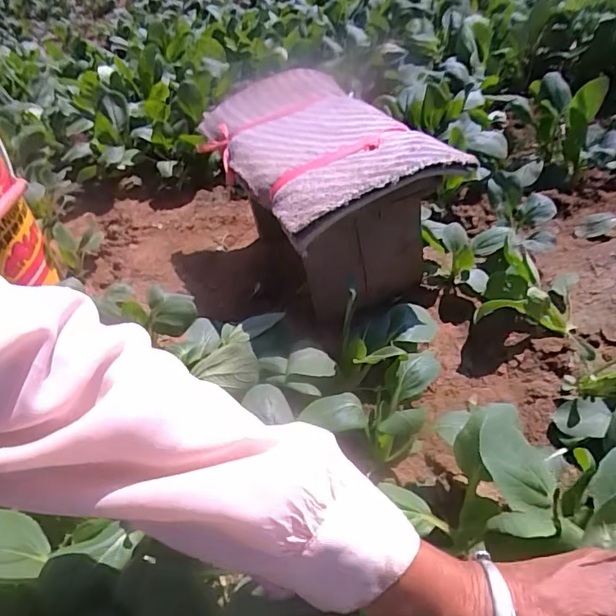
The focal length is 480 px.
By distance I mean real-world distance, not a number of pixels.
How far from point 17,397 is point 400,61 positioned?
3.645ft

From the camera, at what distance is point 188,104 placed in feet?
2.802

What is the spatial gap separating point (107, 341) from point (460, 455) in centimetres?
27.1

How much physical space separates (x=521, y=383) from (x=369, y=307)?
19.2 centimetres

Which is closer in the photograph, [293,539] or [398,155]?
[293,539]

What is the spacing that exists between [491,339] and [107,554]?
1.440 ft

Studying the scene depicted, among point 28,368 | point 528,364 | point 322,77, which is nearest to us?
point 28,368

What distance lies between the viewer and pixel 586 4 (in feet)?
3.697

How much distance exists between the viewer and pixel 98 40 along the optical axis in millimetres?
1502

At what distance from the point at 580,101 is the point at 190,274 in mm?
639

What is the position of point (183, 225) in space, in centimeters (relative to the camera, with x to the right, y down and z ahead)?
(-20.2, -13.3, 77.5)

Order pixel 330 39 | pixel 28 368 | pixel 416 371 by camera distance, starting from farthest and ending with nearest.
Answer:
pixel 330 39
pixel 416 371
pixel 28 368

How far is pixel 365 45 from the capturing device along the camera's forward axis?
3.492ft

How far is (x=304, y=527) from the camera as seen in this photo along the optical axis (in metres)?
0.217

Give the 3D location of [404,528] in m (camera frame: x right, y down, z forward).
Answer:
(0.047, 0.108, 0.232)

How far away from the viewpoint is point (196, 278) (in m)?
0.665

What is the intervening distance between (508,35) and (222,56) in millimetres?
630

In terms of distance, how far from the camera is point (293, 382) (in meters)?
0.424

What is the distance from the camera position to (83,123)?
963 mm

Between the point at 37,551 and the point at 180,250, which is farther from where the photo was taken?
the point at 180,250

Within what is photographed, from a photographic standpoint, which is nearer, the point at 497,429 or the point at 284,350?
the point at 497,429

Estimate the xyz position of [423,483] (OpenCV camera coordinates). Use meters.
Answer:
(0.104, 0.158, 0.428)

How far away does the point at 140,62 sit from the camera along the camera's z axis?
1040 mm
